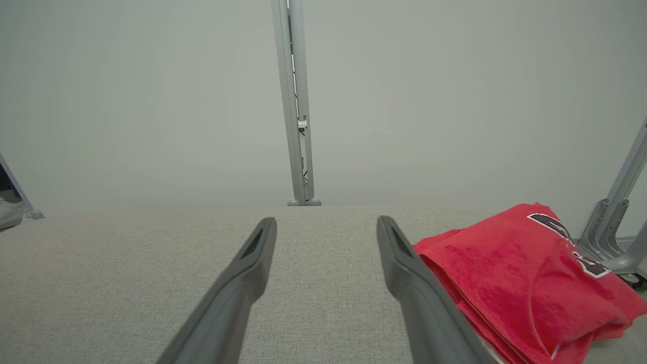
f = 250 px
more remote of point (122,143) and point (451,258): point (122,143)
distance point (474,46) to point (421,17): 0.157 m
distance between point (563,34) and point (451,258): 0.766 m
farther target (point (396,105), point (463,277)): point (396,105)
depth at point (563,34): 0.601 m
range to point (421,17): 0.616 m
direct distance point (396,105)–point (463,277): 0.578 m
